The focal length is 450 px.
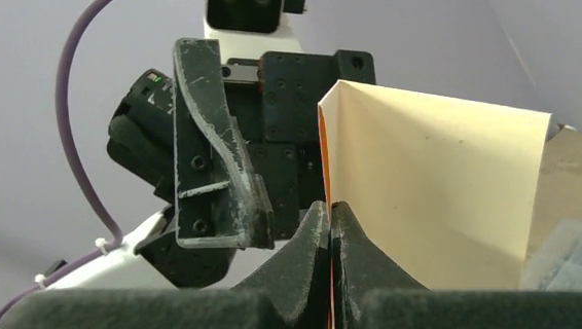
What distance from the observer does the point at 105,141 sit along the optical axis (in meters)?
0.754

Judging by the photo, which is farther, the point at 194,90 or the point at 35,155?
the point at 35,155

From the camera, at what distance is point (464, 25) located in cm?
78.9

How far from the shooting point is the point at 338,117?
0.159 m

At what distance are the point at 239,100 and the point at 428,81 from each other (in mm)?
640

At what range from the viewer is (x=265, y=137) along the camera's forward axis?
0.765ft

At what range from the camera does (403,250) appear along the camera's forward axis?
162 millimetres

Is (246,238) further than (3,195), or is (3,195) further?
(3,195)

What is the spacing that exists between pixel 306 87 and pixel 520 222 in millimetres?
135

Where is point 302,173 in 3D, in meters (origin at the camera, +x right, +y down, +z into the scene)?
(0.007, 0.005, 0.243)

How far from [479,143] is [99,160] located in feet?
2.367

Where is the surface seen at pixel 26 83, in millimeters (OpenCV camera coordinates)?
(-400, -123, 714)

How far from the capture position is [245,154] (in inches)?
6.95

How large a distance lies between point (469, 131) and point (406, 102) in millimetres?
23

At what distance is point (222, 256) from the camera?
0.343 m

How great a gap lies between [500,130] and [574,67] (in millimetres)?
700

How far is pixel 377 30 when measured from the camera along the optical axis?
2.522 feet

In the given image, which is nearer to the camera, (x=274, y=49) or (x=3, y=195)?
(x=274, y=49)

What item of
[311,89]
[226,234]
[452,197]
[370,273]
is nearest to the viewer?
[370,273]

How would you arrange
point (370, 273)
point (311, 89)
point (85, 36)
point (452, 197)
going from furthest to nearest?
1. point (85, 36)
2. point (311, 89)
3. point (452, 197)
4. point (370, 273)

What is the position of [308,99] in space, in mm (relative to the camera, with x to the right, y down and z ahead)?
(10, -35, 242)

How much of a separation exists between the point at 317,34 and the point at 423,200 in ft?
2.111

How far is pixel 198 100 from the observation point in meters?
0.204
